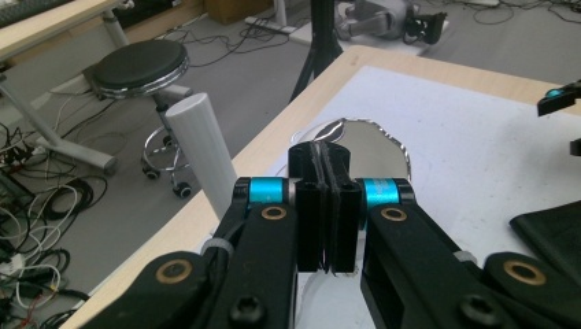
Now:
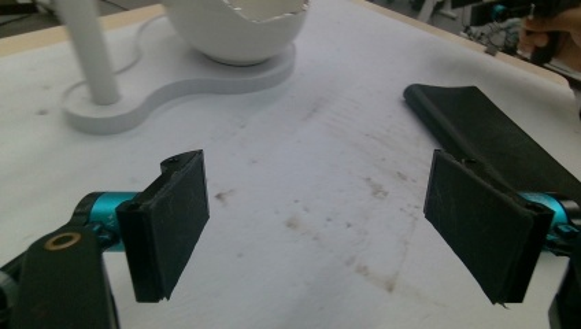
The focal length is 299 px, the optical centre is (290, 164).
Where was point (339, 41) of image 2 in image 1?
[426, 150]
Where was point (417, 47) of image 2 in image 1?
[506, 130]
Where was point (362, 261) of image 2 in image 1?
out of view
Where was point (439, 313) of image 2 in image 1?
out of view
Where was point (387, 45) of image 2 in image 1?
[474, 139]
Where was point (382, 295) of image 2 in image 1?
out of view
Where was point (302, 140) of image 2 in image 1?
hidden
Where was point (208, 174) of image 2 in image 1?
out of view
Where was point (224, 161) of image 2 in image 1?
out of view
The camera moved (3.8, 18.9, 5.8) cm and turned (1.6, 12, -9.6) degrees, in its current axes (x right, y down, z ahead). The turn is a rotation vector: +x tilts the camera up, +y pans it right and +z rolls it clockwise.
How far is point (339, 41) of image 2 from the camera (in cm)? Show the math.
Match in image 1: (426, 150)
Lens distortion: small
With the camera's turn undone = (426, 150) rotated by (-1.6, -12, 9.6) degrees = (356, 175)
Shift in y = 175 − 41 = 134 px
Pixels from centre = 175 − 164 = 11 px
Depth = (focal length × move down − pixels from centre × move ahead) ÷ shift = (299 × 18.9 − 11 × 5.8) ÷ 134 = (5651.1 − 63.8) ÷ 134 = 5587.3 ÷ 134 = 41.7 cm
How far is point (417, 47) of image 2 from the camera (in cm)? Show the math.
Match in image 1: (506, 130)
Lens distortion: small
With the camera's turn undone = (506, 130) rotated by (-1.6, -12, 9.6) degrees = (424, 169)
Shift in y = 169 − 47 = 122 px
Pixels from centre = 169 − 164 = 5 px
Depth = (focal length × move down − pixels from centre × move ahead) ÷ shift = (299 × 18.9 − 5 × 5.8) ÷ 122 = (5651.1 − 29) ÷ 122 = 5622.1 ÷ 122 = 46.1 cm
